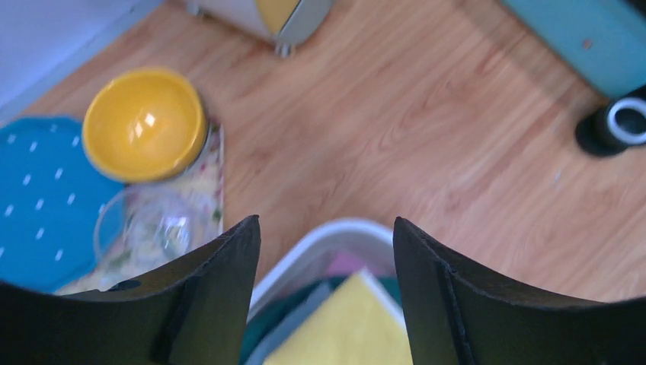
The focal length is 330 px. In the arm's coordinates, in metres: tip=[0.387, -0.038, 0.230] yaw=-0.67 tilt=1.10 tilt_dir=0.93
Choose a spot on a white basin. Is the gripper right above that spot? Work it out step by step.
White basin: at (335, 236)
Going straight down, the gripper lands at: (336, 239)
Gap right in the picture ≈ 0.000 m
Gap up in the picture ≈ 0.002 m
Picture right, in the arm's axes = (cos(yaw), sin(yaw)) = (cos(-0.67), sin(-0.67)) = (0.784, -0.621)
Picture up, in the arm's axes = (-sin(yaw), cos(yaw)) = (0.621, 0.784)
Move = gap right × picture right + gap up × picture up = 0.000 × (0.784, -0.621) + 0.002 × (0.621, 0.784) = (0.001, 0.002) m
Goal = tip + move = (0.387, -0.038) + (0.001, 0.002) = (0.388, -0.036) m
Length of the move = √(0.001² + 0.002²) = 0.002 m
Lined up (within 0.02 m)? 0.002 < 0.02, so yes
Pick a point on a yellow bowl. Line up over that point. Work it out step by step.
Yellow bowl: at (143, 124)
Going straight down, the gripper lands at: (336, 239)
Gap right in the picture ≈ -0.198 m
Gap up in the picture ≈ 0.115 m
Picture right, in the arm's axes = (cos(yaw), sin(yaw)) = (cos(-0.67), sin(-0.67)) = (0.784, -0.621)
Picture up, in the arm's axes = (-sin(yaw), cos(yaw)) = (0.621, 0.784)
Move = gap right × picture right + gap up × picture up = -0.198 × (0.784, -0.621) + 0.115 × (0.621, 0.784) = (-0.084, 0.213) m
Goal = tip + move = (0.387, -0.038) + (-0.084, 0.213) = (0.303, 0.175) m
Length of the move = √((-0.084)² + 0.213²) = 0.229 m
Lined up already (within 0.02 m)? 0.229 ≥ 0.02, so no
